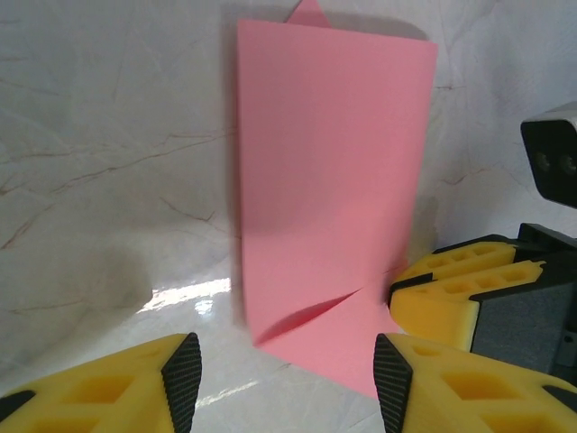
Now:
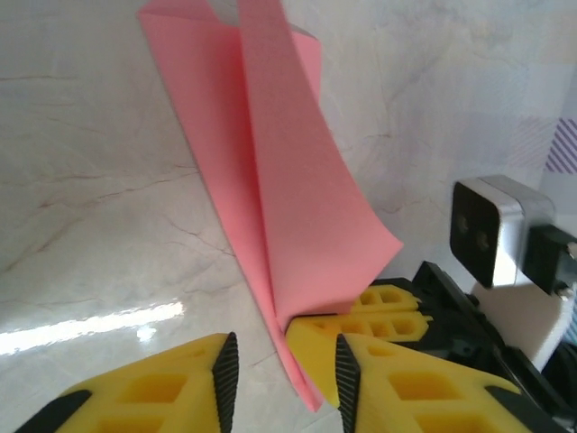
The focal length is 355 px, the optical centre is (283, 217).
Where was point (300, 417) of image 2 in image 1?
[345, 415]
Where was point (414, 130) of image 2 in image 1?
[483, 79]
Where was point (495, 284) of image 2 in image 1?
out of view
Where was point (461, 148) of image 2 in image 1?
[544, 100]
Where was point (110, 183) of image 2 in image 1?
[85, 161]
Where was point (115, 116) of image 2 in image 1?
[81, 73]
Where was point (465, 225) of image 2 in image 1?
moved
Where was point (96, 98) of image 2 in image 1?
[50, 50]
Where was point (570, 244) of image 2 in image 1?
moved
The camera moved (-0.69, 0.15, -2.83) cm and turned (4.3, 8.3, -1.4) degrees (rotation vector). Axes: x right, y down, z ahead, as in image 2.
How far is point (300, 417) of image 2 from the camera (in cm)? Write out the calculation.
Same point in image 1: (345, 415)
Lens distortion: small
Without the rotation = (345, 415) rotated by (-4.3, -8.3, 1.4) degrees = (289, 449)
Disparity in y = 449 - 417 = 32 px
Pixels from centre = 449 - 217 = 232 px
Depth = (focal length · move down - pixels from centre · move ahead) / disparity = (355 · 0.15 - 232 · (-2.83)) / 32 = (53.25 - (-656.56)) / 32 = 709.81 / 32 = 22.2 cm
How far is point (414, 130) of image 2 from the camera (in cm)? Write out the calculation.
Same point in image 1: (483, 79)
Lens distortion: small
Without the rotation = (483, 79) rotated by (-4.3, -8.3, 1.4) degrees = (419, 121)
Disparity in y = 121 - 130 = -9 px, too small to triangulate
Depth by eye ≈ 22.6 cm
